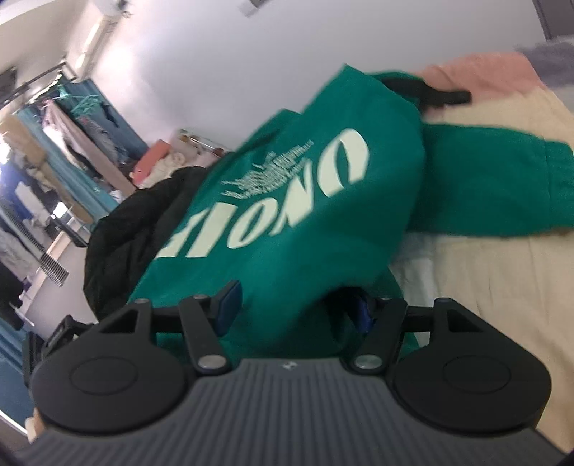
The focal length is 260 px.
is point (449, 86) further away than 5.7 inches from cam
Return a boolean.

true

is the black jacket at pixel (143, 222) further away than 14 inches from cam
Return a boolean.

true

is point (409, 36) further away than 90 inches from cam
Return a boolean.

false

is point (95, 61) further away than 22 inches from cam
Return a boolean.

true

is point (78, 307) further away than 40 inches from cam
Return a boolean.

true

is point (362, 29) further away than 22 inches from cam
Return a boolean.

true

